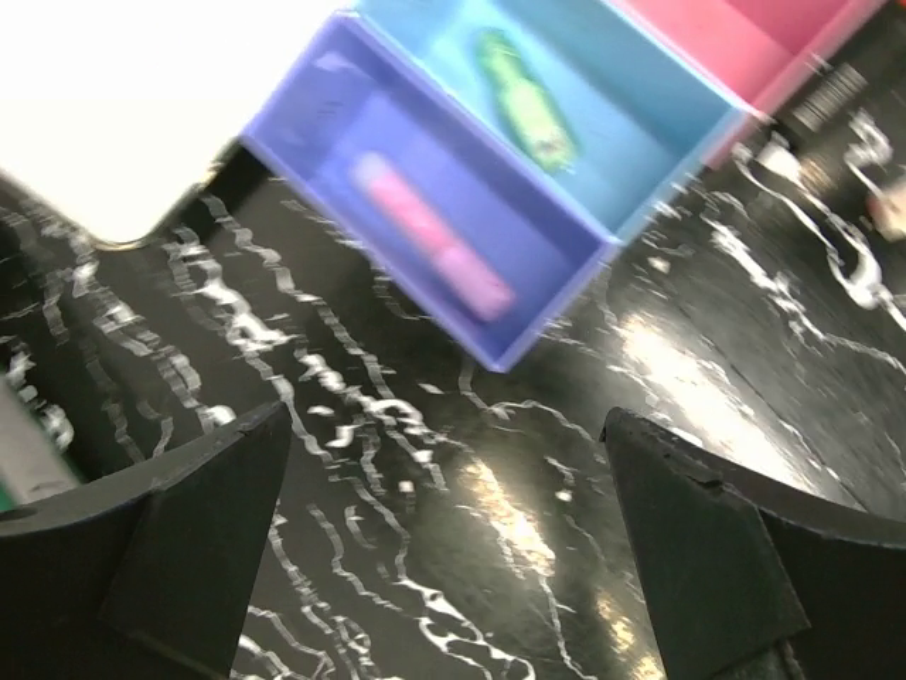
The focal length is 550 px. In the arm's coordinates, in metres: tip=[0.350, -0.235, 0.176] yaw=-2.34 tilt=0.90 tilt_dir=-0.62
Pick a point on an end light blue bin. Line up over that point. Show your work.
End light blue bin: pixel (448, 208)
Where the gripper would land: (503, 385)
Gap right in the picture ≈ -0.032 m
Gap up in the picture ≈ 0.100 m
Picture right, in the arm's axes = (cos(yaw), sin(yaw)) = (cos(-2.34), sin(-2.34)) = (-0.696, -0.718)
Picture up, in the arm's axes = (-sin(yaw), cos(yaw)) = (0.718, -0.696)
Move = gap right × picture right + gap up × picture up = -0.032 × (-0.696, -0.718) + 0.100 × (0.718, -0.696) = (0.094, -0.047) m
Target = tip + move = (0.350, -0.235) + (0.094, -0.047) = (0.444, -0.282) m
Distance to move = √(0.094² + (-0.047)²) = 0.105 m
Lined up to begin with (within 0.02 m)? 0.105 ≥ 0.02, so no
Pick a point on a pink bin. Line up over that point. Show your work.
Pink bin: pixel (759, 48)
Where the gripper would land: (503, 385)
Gap right in the picture ≈ 0.132 m
Gap up in the picture ≈ 0.179 m
Picture right, in the arm's axes = (cos(yaw), sin(yaw)) = (cos(-2.34), sin(-2.34)) = (-0.696, -0.718)
Picture up, in the arm's axes = (-sin(yaw), cos(yaw)) = (0.718, -0.696)
Move = gap right × picture right + gap up × picture up = 0.132 × (-0.696, -0.718) + 0.179 × (0.718, -0.696) = (0.037, -0.219) m
Target = tip + move = (0.350, -0.235) + (0.037, -0.219) = (0.387, -0.454) m
Distance to move = √(0.037² + (-0.219)²) = 0.222 m
Lined up to begin with (within 0.02 m)? 0.222 ≥ 0.02, so no
